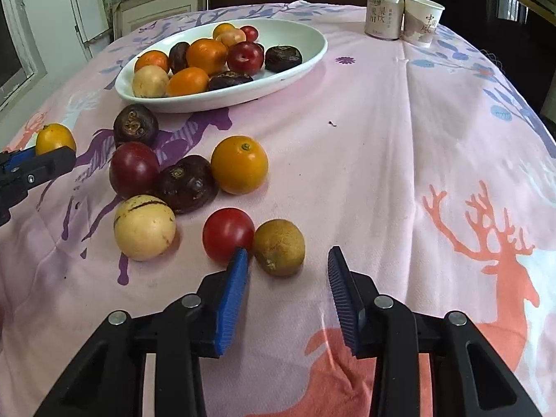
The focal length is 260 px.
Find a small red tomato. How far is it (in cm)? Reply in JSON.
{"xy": [228, 229], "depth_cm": 12.7}
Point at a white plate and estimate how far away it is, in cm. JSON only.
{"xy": [304, 37], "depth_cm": 29.4}
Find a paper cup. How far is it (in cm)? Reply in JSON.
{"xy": [421, 13], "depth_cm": 29.6}
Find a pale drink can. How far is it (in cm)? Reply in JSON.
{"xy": [384, 14], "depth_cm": 32.6}
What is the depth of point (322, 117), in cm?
21.8
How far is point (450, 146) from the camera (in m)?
0.19
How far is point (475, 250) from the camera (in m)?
0.13
